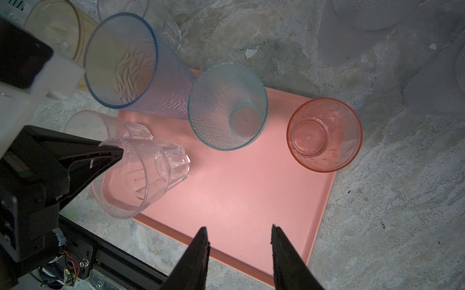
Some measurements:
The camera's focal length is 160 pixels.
Prompt: Side offset from my fingertips to the salmon-pink tray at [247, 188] (inches)?
Response: right: 0.7 inches

Prompt: How far into the scene is the salmon-pink tray, counting from the camera (inches)?
Response: 10.5 inches

